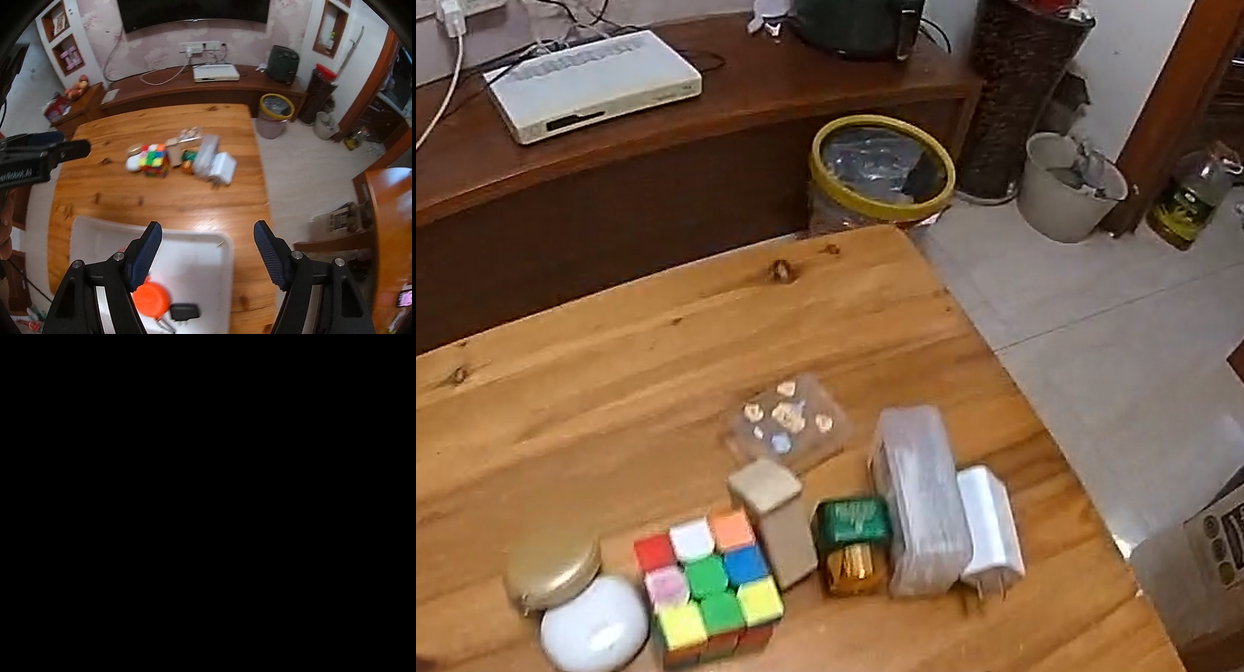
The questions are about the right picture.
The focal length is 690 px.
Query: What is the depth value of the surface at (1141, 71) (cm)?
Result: 143.4
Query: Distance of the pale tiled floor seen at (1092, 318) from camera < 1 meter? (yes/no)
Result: no
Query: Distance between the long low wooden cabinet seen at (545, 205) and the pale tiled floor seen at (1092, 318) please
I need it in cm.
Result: 114.0
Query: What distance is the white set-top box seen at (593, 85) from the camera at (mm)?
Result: 1034
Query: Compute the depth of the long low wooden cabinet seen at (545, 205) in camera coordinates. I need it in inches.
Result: 40.1
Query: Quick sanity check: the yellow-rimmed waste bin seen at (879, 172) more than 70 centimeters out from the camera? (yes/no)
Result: yes
